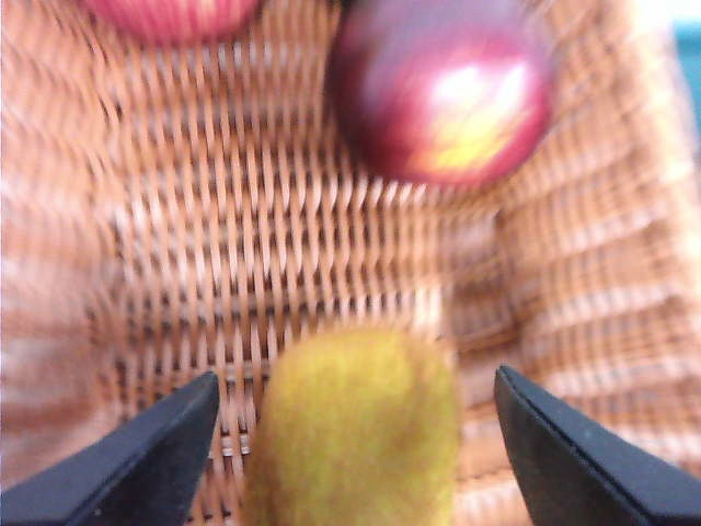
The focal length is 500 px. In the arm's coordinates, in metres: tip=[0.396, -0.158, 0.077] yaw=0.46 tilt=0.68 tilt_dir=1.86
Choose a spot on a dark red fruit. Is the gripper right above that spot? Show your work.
Dark red fruit: pixel (444, 89)
Spot straight below the gripper: (363, 383)
Error right in the picture ≈ 0.019 m
Error up in the picture ≈ 0.073 m
Picture right, in the arm's axes = (cos(yaw), sin(yaw)) = (cos(0.46), sin(0.46)) = (0.896, 0.444)
Picture up, in the arm's axes = (-sin(yaw), cos(yaw)) = (-0.444, 0.896)
Move = error right × picture right + error up × picture up = 0.019 × (0.896, 0.444) + 0.073 × (-0.444, 0.896) = (-0.015, 0.074) m
Target = tip + move = (0.396, -0.158) + (-0.015, 0.074) = (0.381, -0.084) m
Distance to move = √((-0.015)² + 0.074²) = 0.076 m
Lined up (within 0.02 m)? 0.076 ≥ 0.02, so no
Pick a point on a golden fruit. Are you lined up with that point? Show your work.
Golden fruit: pixel (356, 429)
Spot straight below the gripper: (363, 383)
Error right in the picture ≈ -0.003 m
Error up in the picture ≈ -0.011 m
Picture right, in the arm's axes = (cos(yaw), sin(yaw)) = (cos(0.46), sin(0.46)) = (0.896, 0.444)
Picture up, in the arm's axes = (-sin(yaw), cos(yaw)) = (-0.444, 0.896)
Move = error right × picture right + error up × picture up = -0.003 × (0.896, 0.444) + (-0.011) × (-0.444, 0.896) = (0.002, -0.011) m
Target = tip + move = (0.396, -0.158) + (0.002, -0.011) = (0.398, -0.169) m
Distance to move = √(0.002² + (-0.011)²) = 0.011 m
Lined up (within 0.02 m)? 0.011 < 0.02, so yes
